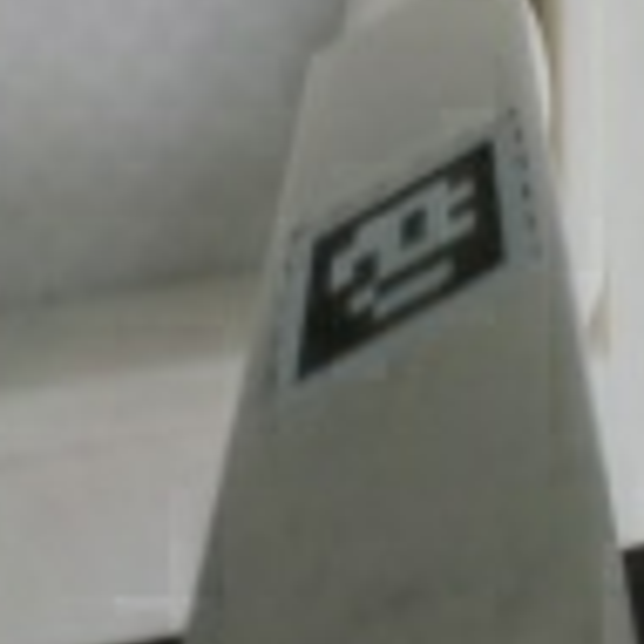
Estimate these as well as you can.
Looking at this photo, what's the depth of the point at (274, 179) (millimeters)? 197 mm
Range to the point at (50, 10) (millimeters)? 193 mm
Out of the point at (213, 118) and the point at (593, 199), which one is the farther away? the point at (213, 118)
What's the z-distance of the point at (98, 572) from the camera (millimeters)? 183 mm
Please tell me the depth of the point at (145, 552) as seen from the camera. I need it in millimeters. 182 mm
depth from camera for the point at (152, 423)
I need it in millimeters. 178 mm
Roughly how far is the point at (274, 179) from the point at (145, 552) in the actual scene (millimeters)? 44 mm
